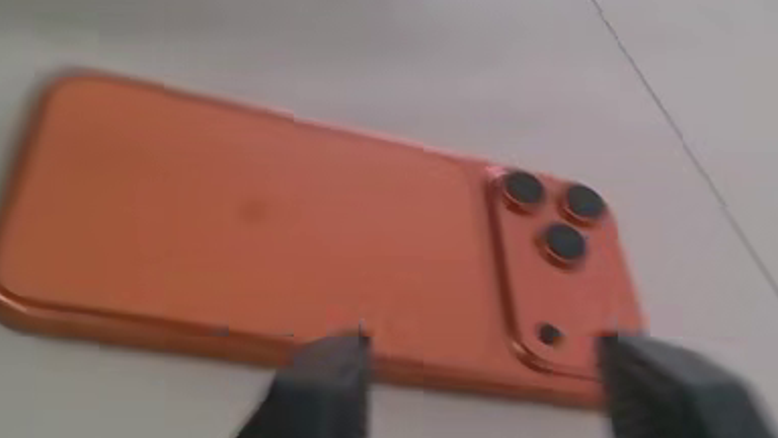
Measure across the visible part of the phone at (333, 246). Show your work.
Real size ≈ 16.3 cm
Opposite edges: (5, 192), (634, 297)
Size in the image = √((634 − 5)² + (297 − 192)²) = 638 px
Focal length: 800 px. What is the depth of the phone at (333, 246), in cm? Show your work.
Distance from the camera = focal length × real size ÷ size in the image = 800 × 16.3 ÷ 638 = 20.4 cm
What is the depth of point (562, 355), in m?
0.202
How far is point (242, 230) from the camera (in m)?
0.196
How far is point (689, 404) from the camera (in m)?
0.073
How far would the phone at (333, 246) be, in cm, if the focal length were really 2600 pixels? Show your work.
Distance from the camera = focal length × real size ÷ size in the image = 2600 × 16.3 ÷ 638 = 66.4 cm
